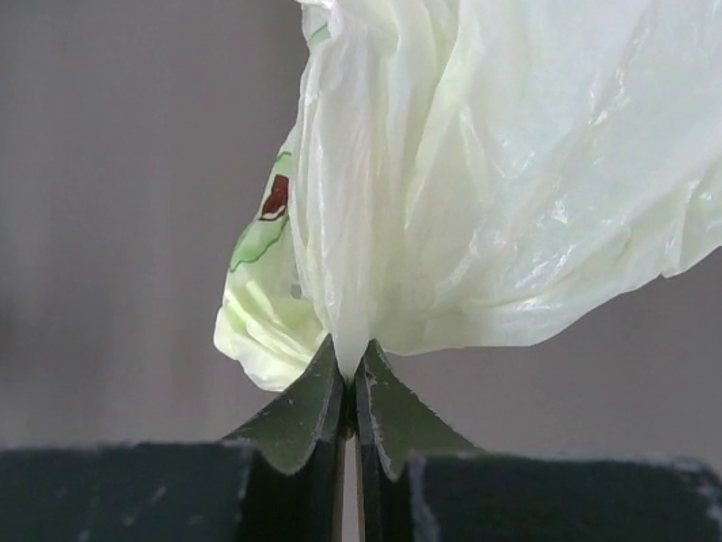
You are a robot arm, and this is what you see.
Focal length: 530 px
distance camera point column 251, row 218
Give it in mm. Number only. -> 298
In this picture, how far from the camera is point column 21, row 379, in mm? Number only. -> 342
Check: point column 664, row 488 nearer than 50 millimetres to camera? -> Yep
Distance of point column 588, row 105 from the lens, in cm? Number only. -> 19.6
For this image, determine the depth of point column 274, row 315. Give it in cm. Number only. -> 16.6
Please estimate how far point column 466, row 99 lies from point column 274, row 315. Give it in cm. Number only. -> 10.3
